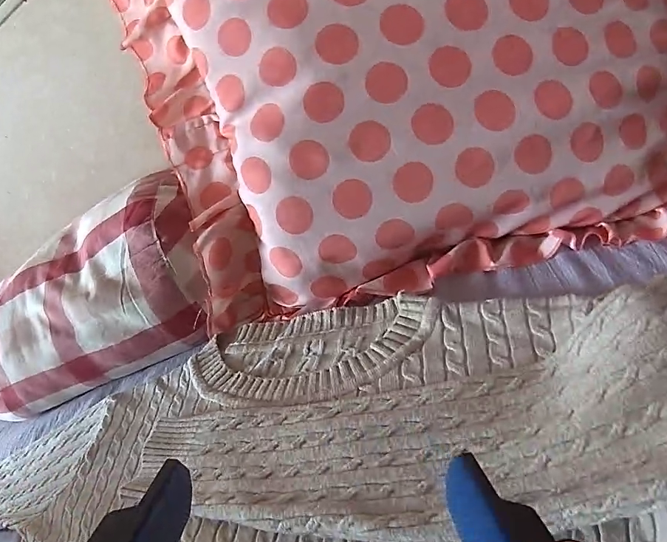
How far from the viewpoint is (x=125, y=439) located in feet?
1.130

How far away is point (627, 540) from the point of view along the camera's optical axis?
141mm

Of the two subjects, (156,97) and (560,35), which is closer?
(560,35)

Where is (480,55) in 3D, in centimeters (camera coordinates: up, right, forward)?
(14.9, 9.8, 27.3)

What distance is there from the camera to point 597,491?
16.6 centimetres

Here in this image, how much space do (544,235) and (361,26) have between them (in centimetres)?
21.2

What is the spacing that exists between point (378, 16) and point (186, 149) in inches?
7.93

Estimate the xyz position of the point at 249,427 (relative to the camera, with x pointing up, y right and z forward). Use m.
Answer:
(-0.107, -0.059, 0.299)

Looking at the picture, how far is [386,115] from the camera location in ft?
0.985

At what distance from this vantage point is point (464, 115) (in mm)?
292

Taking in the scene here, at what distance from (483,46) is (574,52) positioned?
0.067 m

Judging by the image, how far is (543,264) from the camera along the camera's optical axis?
328mm

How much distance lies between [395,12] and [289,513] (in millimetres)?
315

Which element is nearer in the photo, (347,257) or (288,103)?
(288,103)

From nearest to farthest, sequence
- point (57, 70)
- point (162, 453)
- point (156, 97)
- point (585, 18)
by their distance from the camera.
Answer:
point (585, 18)
point (162, 453)
point (156, 97)
point (57, 70)

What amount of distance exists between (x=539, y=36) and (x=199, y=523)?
0.393 metres

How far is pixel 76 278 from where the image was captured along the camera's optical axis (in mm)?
405

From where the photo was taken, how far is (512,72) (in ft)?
0.901

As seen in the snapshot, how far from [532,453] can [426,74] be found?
0.241 meters

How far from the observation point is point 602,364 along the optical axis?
0.214m

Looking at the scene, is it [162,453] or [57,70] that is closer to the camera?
[162,453]

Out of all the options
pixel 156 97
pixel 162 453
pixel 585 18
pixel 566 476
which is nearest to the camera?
pixel 566 476

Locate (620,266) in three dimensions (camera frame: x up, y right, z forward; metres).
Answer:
(0.012, 0.211, 0.289)
